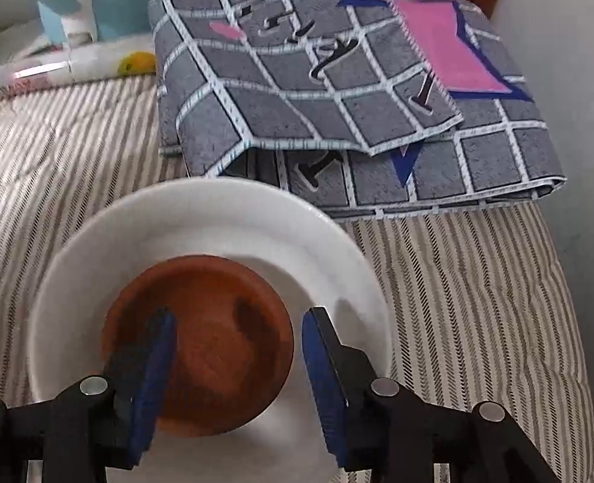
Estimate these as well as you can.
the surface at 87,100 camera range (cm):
23.9
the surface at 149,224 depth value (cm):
13.6
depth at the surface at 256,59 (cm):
19.7
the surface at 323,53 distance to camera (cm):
21.4
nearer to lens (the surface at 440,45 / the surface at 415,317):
surface at 415,317
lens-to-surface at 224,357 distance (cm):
12.8
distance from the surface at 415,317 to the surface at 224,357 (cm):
10.4
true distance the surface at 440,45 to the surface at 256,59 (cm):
13.0
